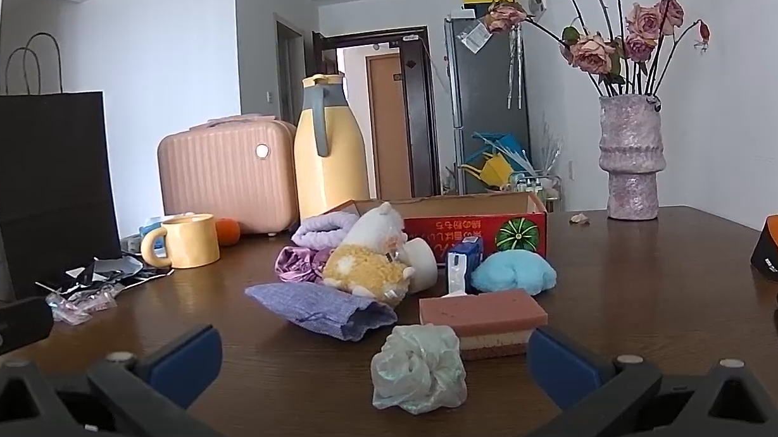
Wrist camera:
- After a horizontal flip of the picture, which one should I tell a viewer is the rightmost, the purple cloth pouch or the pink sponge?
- The purple cloth pouch.
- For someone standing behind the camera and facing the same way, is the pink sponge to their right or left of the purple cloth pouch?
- Right.
